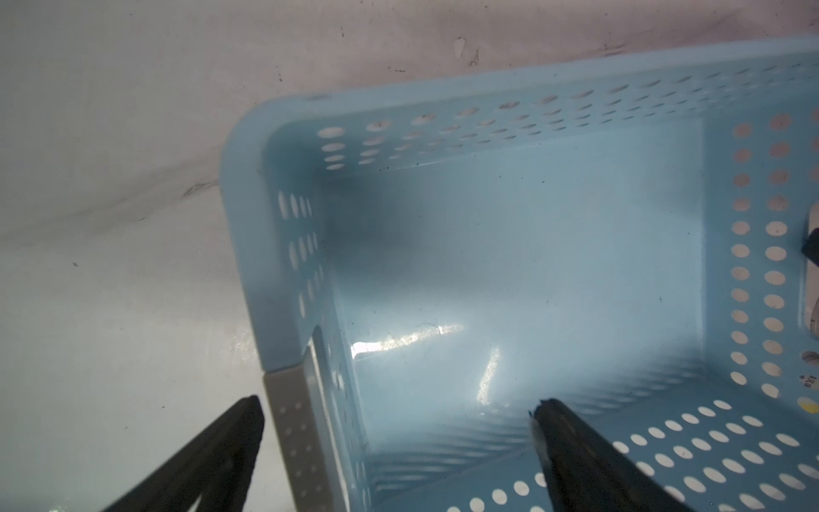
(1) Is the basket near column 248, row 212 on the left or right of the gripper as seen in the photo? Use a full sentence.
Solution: The basket near column 248, row 212 is positioned to the gripper's left.
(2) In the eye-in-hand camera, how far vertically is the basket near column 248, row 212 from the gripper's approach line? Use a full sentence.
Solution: For the arm to point straight at the basket near column 248, row 212, its up/down shift in the gripper's own frame is 64 mm up.
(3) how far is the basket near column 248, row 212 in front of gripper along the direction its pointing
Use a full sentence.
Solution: The axial distance from the jaws to the basket near column 248, row 212 is 6 mm.
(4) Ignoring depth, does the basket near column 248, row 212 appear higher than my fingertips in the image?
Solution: Yes.
